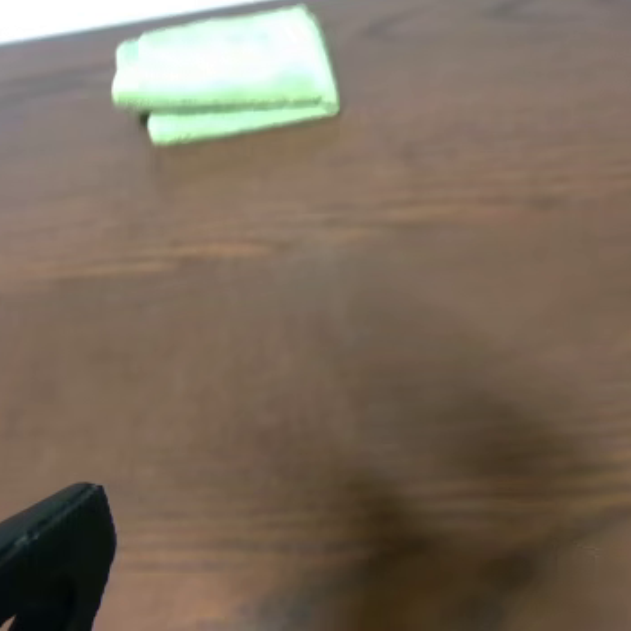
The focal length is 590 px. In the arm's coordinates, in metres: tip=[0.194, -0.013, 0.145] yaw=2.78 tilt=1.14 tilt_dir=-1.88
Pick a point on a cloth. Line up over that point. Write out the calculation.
Cloth: pixel (227, 76)
Where the gripper would land: below the picture
Error right in the picture ≈ -0.121 m
Error up in the picture ≈ 0.363 m
Picture right, in the arm's axes = (cos(yaw), sin(yaw)) = (cos(2.78), sin(2.78)) = (-0.935, 0.354)
Picture up, in the arm's axes = (-sin(yaw), cos(yaw)) = (-0.354, -0.935)
Move = error right · picture right + error up · picture up = -0.121 · (-0.935, 0.354) + 0.363 · (-0.354, -0.935) = (-0.015, -0.382) m
Goal = tip + move = (0.194, -0.013) + (-0.015, -0.382) = (0.179, -0.395) m
Length of the move = √((-0.015)² + (-0.382)²) = 0.382 m
Lined up before moving (within 0.02 m)? 0.382 ≥ 0.02, so no
